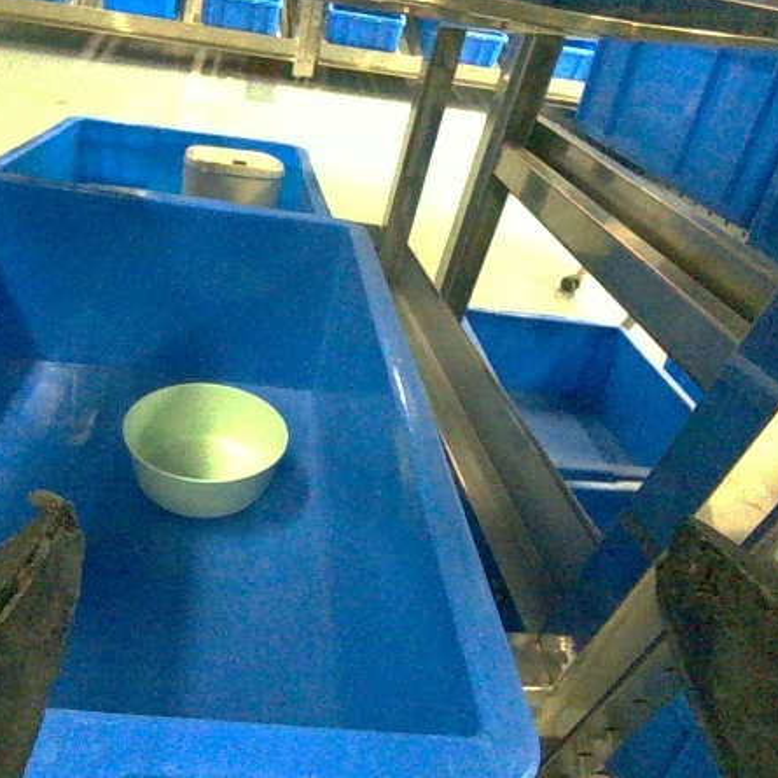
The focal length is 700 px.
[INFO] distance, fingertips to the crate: 7.7 inches.
